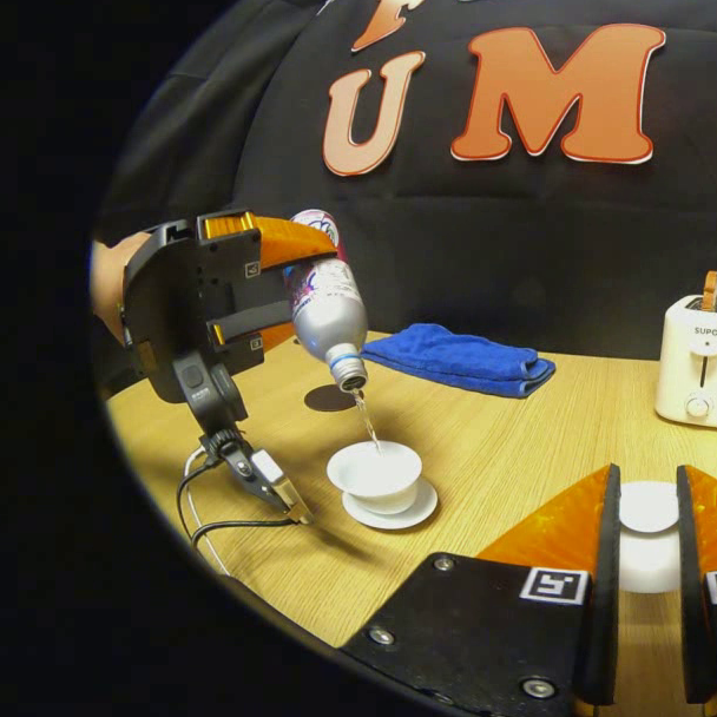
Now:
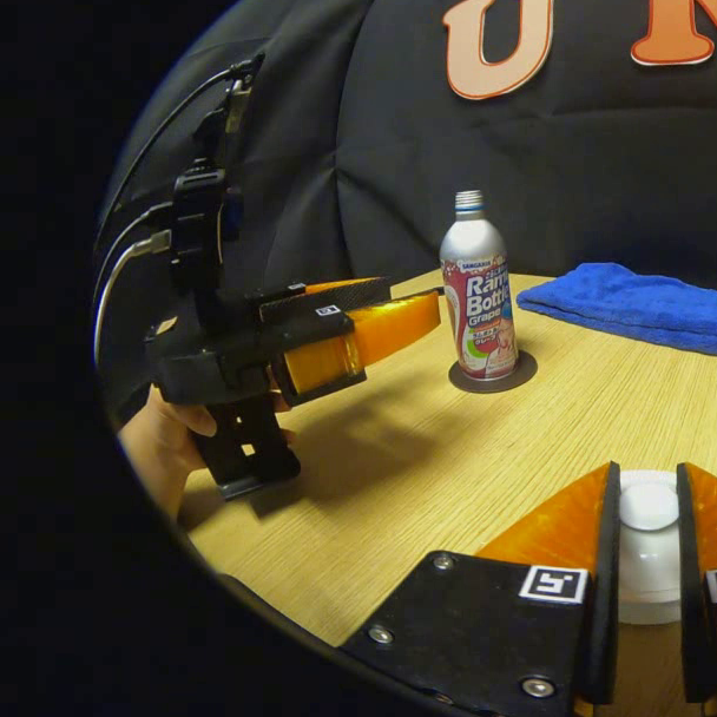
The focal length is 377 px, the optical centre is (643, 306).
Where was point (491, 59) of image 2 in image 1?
[355, 139]
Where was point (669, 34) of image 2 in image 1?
[479, 132]
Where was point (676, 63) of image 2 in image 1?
[482, 158]
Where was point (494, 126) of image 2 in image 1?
[352, 202]
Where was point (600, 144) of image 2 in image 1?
[425, 225]
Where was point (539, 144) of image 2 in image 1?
[382, 221]
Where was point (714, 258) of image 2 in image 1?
[509, 319]
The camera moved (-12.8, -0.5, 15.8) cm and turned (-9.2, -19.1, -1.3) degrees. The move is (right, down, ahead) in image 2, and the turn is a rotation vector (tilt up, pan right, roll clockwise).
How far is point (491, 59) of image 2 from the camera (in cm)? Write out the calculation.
Match in image 1: (355, 139)
Lens distortion: too large to triangulate
Depth by eye ~ 51.4 cm
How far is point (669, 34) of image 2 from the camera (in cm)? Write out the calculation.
Match in image 1: (479, 132)
Lens distortion: too large to triangulate
Depth by eye ~ 42.1 cm
